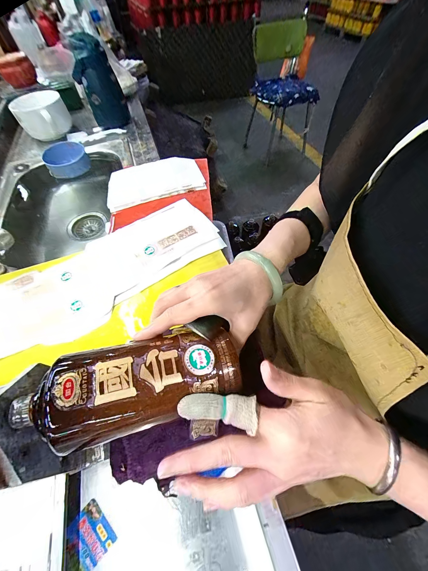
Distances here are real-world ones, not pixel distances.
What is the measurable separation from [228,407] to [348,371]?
193 millimetres

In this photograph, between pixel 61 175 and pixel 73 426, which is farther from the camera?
pixel 61 175

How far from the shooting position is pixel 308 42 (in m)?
1.754

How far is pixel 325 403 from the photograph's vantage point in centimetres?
18.8

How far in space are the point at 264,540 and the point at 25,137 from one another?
43.66 inches

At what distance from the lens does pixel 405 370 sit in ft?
0.510

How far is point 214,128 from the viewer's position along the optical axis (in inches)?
90.71

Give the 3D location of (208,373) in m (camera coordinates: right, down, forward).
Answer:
(-0.005, 0.078, 0.200)

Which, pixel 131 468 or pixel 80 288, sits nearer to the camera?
pixel 131 468

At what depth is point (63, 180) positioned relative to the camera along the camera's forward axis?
0.615 m

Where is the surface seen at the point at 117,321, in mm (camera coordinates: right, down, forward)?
(-149, 55, 347)

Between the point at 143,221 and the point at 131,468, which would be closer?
the point at 131,468

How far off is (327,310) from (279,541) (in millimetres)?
222

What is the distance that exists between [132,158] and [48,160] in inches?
9.21

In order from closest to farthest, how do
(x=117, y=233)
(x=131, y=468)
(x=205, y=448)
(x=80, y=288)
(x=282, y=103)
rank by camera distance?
(x=205, y=448)
(x=131, y=468)
(x=80, y=288)
(x=117, y=233)
(x=282, y=103)

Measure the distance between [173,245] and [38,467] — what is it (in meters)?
0.326

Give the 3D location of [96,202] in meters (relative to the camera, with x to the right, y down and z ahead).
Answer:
(-0.346, -0.246, 0.661)

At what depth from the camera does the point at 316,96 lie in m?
1.673

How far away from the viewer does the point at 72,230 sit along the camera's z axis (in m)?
0.561

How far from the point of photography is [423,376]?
0.479ft

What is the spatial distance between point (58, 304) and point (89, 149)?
0.539 meters

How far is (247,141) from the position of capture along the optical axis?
2068 millimetres

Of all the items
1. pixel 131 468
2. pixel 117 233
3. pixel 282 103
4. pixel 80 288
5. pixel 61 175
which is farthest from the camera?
pixel 282 103
